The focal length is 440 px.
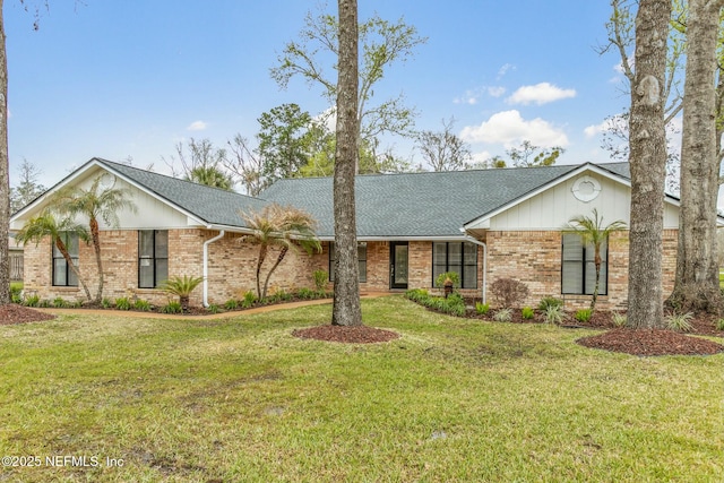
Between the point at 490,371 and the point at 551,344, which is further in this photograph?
the point at 551,344

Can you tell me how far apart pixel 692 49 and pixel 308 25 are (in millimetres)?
20556

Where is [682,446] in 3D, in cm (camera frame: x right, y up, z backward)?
(264, -169, -365)

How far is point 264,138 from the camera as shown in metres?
38.1

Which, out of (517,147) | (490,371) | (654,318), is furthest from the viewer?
(517,147)

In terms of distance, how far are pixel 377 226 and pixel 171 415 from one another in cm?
1320

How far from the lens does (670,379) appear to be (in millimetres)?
5570

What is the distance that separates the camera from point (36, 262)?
1442cm

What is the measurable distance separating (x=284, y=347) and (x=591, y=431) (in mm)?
4720

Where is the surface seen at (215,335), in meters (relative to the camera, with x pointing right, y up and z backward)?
(-2.89, -1.85, -8.76)

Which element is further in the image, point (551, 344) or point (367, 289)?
point (367, 289)

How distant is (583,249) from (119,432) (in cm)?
1170

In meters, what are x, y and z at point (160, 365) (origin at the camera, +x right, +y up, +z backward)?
(-2.85, -1.75, -6.26)

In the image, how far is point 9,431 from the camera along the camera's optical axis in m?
3.88

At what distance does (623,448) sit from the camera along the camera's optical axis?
11.8ft

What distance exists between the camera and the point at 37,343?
7.88 m

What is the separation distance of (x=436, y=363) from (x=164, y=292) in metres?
9.52

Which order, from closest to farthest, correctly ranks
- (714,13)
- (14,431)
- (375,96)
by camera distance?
(14,431), (714,13), (375,96)

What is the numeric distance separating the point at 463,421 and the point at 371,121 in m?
26.5

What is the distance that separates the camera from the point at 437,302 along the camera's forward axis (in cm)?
1310

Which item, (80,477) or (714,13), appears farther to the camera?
(714,13)

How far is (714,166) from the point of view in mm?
12602

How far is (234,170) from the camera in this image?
3975 centimetres
